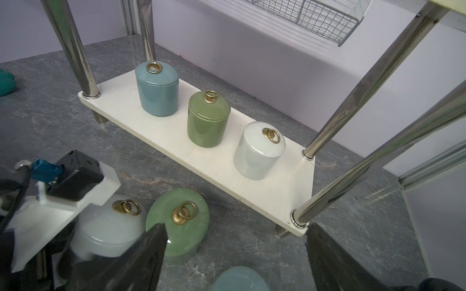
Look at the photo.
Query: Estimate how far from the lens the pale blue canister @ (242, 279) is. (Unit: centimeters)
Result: 20.1 centimetres.
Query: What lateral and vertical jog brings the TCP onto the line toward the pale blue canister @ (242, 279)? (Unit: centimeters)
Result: 0.9 centimetres to the right and 14.5 centimetres down.
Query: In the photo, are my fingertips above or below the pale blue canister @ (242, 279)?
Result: Above.
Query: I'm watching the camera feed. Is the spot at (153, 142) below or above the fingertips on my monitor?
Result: Above.
